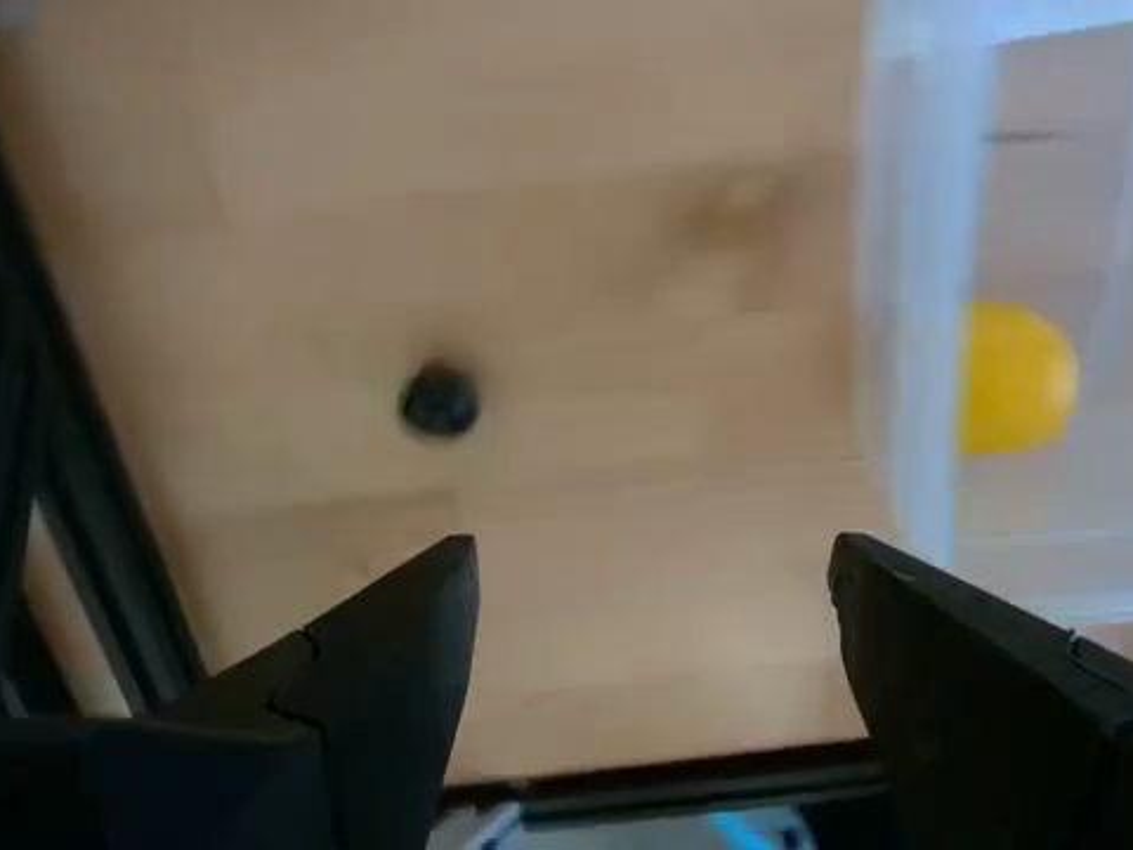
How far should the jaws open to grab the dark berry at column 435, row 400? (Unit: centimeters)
2.5 centimeters or so.
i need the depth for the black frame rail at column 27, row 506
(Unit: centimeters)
That's 21.1 centimeters.
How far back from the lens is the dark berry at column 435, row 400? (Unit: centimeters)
23.1 centimeters, roughly.
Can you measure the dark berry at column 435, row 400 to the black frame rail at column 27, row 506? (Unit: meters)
Somewhere around 0.116 meters.
